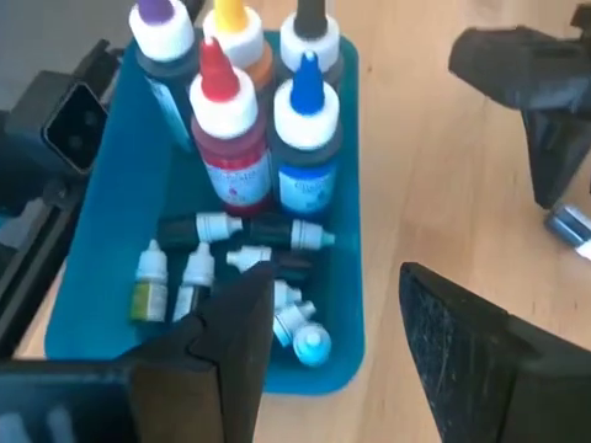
Check the distance from my fingertips to the teal tray located at x=104, y=263.
[A] 5.0 inches [B] 2.6 inches [C] 9.4 inches [D] 17.9 inches
[A]

